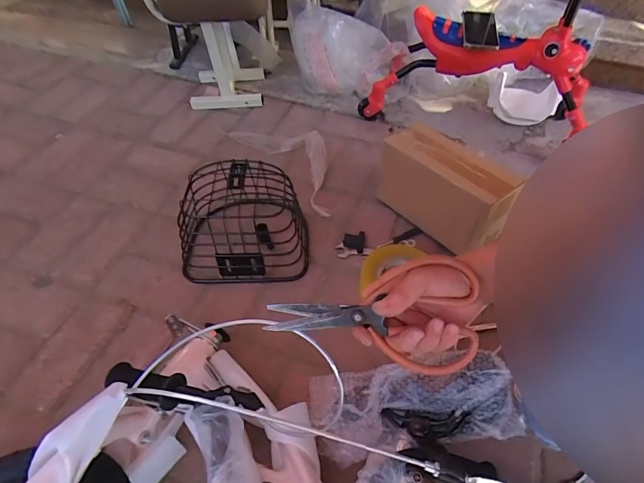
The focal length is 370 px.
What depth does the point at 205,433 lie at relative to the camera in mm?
428

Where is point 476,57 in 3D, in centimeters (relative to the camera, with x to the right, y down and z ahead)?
(34.6, -40.9, 79.3)

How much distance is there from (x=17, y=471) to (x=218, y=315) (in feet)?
1.006

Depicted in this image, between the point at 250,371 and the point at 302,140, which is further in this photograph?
the point at 302,140

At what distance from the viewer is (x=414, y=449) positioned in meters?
0.461

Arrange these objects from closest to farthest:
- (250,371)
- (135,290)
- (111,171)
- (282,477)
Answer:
(282,477), (250,371), (135,290), (111,171)

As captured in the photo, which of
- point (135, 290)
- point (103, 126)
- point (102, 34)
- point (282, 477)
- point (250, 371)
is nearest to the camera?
point (282, 477)

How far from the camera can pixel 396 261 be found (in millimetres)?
690

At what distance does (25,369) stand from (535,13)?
1.399 metres

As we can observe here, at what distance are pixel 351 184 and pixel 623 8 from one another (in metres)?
1.039

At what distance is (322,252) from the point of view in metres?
0.759

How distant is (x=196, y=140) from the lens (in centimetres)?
93.5

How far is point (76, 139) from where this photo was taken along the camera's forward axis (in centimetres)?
95.6

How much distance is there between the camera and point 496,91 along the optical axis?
35.93 inches

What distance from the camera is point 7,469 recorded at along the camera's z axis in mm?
494

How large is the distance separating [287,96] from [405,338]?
911mm

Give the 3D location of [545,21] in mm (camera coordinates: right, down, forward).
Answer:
(637, -625, 999)

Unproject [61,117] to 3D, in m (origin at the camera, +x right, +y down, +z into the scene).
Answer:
(-0.650, -0.313, 0.985)

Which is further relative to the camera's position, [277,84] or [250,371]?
[277,84]

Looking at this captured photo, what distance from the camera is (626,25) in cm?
103.4

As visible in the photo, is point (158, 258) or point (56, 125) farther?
point (56, 125)

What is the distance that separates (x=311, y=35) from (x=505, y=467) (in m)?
0.962

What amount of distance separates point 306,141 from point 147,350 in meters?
0.583
